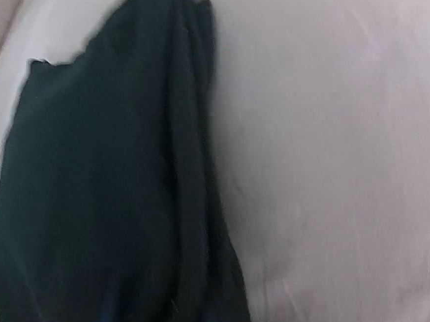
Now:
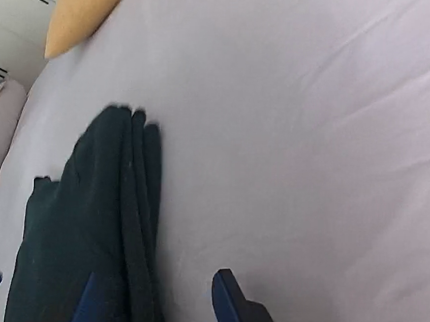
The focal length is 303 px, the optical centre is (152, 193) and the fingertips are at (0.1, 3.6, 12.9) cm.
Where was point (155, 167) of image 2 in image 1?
[210, 42]
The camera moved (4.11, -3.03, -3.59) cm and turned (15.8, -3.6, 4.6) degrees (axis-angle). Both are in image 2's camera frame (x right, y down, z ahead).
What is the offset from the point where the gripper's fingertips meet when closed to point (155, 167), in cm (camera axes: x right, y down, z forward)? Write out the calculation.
Same point in image 1: (210, 42)
Lens distortion: large, but it has little effect on this depth
Without the rotation = (210, 42) rotated by (-15.8, 3.6, -4.6) degrees = (216, 130)
Shift in x = 216 - 155 = 61 px
Pixels from centre = 216 - 152 = 64 px
Depth = (focal length * move right - pixels from centre * move ahead) / shift = (303 * 4.11 - 64 * (-3.59)) / 61 = (1245.33 - (-229.76)) / 61 = 1475.09 / 61 = 24.2 cm
Right of the camera = (x - centre x) * depth / focal length = (155 - 152) * 24.2 / 303 = 0.2 cm
Down from the camera = (y - centre y) * depth / focal length = (167 - 193) * 24.2 / 303 = -2.1 cm
From the fingertips = (right, down, depth) - fingertips = (0.2, -2.1, 24.2) - (0.1, 3.6, 12.9) = (0.1, -5.7, 11.3) cm
Would closing now pinch that exact spot? no
